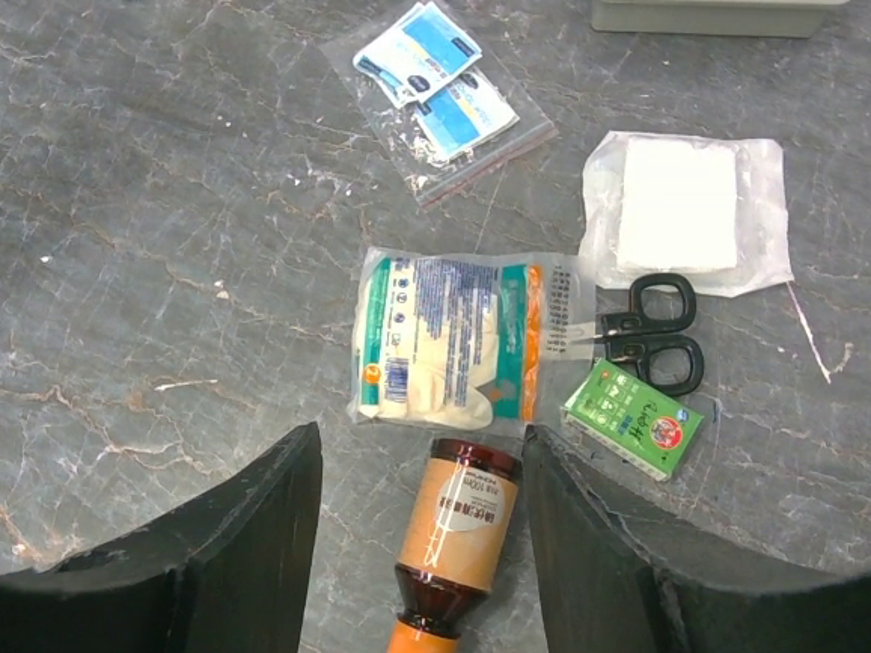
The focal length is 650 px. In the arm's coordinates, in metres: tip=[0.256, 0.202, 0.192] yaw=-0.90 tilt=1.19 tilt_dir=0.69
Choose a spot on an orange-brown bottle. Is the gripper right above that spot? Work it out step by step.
Orange-brown bottle: at (446, 564)
Spot straight below the gripper: (441, 499)
Error right in the image ≈ 0.002 m
Error up in the image ≈ -0.027 m
Image right, in the arm's axes = (cos(yaw), sin(yaw)) = (cos(-0.90), sin(-0.90)) = (0.622, -0.783)
Image up, in the arm's axes = (-sin(yaw), cos(yaw)) = (0.783, 0.622)
Move = error right * image right + error up * image up = 0.002 * (0.622, -0.783) + (-0.027) * (0.783, 0.622) = (-0.020, -0.018) m
Target = tip + move = (0.256, 0.202) + (-0.020, -0.018) = (0.236, 0.184) m
Length of the move = sqrt((-0.020)^2 + (-0.018)^2) = 0.027 m
Lined up (within 0.02 m)? 0.027 >= 0.02, so no
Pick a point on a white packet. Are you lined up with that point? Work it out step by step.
White packet: at (761, 270)
Spot straight below the gripper: (441, 499)
Error right in the image ≈ 0.170 m
Error up in the image ≈ 0.121 m
Image right, in the arm's axes = (cos(yaw), sin(yaw)) = (cos(-0.90), sin(-0.90)) = (0.622, -0.783)
Image up, in the arm's axes = (-sin(yaw), cos(yaw)) = (0.783, 0.622)
Move = error right * image right + error up * image up = 0.170 * (0.622, -0.783) + 0.121 * (0.783, 0.622) = (0.200, -0.058) m
Target = tip + move = (0.256, 0.202) + (0.200, -0.058) = (0.456, 0.144) m
Length of the move = sqrt(0.200^2 + (-0.058)^2) = 0.208 m
Lined up (within 0.02 m)? 0.208 >= 0.02, so no
